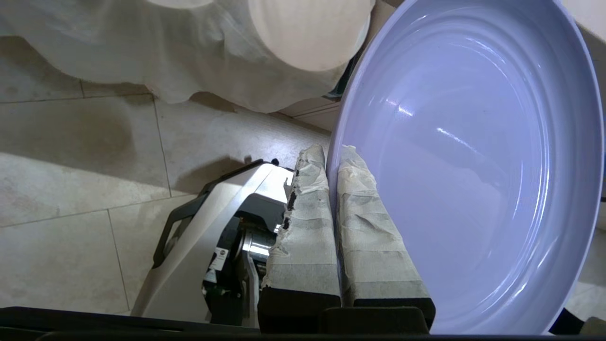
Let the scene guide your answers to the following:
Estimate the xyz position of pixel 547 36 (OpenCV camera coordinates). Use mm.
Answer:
(136, -78, 168)

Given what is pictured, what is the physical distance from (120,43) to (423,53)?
0.569 m

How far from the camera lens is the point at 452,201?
178mm

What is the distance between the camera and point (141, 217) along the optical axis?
3.090ft

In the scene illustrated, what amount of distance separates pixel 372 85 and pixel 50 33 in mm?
624

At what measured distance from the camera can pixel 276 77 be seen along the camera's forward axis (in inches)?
23.77

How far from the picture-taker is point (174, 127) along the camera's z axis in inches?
37.33

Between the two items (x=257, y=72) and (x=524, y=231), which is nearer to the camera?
(x=524, y=231)

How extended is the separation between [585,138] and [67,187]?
108.2 centimetres

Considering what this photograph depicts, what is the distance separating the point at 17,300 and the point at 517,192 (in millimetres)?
1166

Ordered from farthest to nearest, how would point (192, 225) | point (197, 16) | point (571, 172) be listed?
point (192, 225) → point (197, 16) → point (571, 172)

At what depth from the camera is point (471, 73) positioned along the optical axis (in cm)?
17.1

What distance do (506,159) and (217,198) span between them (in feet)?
2.286

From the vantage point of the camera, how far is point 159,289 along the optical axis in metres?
0.724

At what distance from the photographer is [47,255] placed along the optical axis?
85.6 centimetres

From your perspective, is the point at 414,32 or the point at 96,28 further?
the point at 96,28

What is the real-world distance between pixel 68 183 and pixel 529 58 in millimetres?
1056

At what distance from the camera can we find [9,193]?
31.79 inches

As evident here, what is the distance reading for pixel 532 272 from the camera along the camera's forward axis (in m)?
0.190

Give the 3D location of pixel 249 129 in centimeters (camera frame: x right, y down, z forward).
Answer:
(-18.1, -15.6, 103.6)

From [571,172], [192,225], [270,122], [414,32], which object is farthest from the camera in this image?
[270,122]

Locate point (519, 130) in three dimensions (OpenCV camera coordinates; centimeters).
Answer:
(13.4, -2.8, 18.7)

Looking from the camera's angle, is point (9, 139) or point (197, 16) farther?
point (9, 139)
